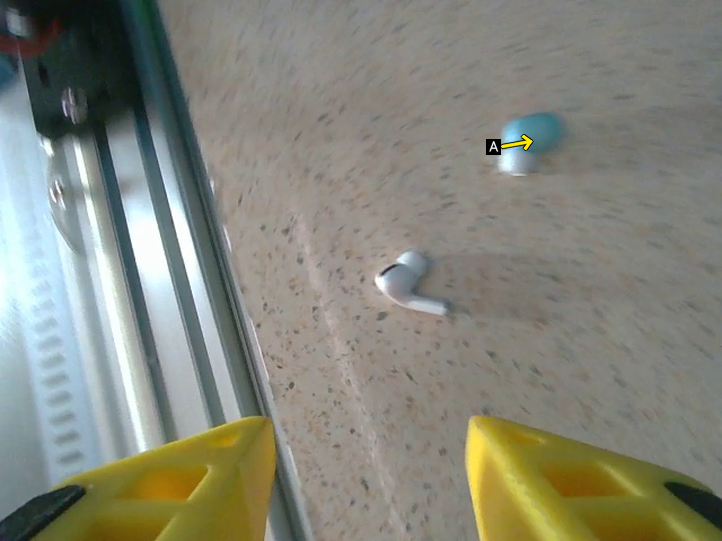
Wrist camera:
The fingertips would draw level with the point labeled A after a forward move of 11.0 cm.
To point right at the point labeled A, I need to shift 6.4 cm to the right and 4.3 cm up.
